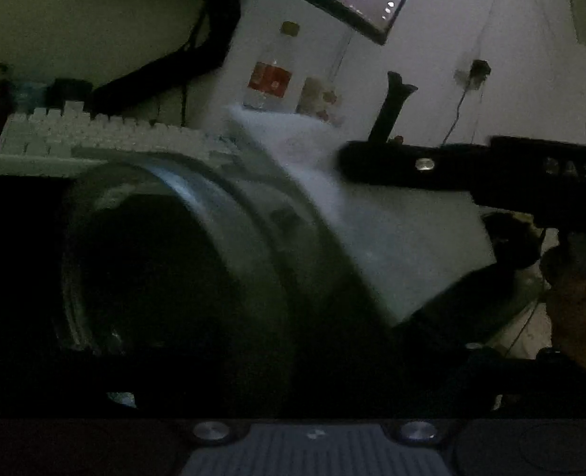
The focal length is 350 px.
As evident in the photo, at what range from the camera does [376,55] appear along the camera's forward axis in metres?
0.78

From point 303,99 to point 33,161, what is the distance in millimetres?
484

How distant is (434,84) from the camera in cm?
95.2

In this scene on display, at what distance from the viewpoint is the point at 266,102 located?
52.7 centimetres

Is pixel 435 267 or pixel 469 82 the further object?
pixel 469 82

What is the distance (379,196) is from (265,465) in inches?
4.53

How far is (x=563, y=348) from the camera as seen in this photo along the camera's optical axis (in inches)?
5.39

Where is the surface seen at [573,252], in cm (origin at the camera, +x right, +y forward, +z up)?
(13.4, 13.0, -0.7)

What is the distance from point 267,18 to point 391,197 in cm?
60.3

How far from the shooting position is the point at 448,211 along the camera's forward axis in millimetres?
141

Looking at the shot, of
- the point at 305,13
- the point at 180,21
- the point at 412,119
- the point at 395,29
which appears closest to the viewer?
the point at 180,21

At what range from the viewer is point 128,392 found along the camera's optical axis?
0.08 metres

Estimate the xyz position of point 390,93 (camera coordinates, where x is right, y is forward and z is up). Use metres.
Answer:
(0.210, 0.707, 0.318)

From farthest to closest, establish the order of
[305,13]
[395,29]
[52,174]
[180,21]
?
[395,29], [305,13], [180,21], [52,174]

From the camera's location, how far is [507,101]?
4.131 feet

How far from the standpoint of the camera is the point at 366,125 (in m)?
0.89

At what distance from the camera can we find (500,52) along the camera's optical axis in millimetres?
1066

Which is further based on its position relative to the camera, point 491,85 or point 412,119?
point 491,85

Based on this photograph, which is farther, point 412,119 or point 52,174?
point 412,119

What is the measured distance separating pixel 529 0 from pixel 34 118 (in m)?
1.75

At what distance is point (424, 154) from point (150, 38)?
0.55 meters

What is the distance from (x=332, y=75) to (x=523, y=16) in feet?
3.63

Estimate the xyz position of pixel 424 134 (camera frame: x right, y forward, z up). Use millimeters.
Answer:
(419, 1043, 333)
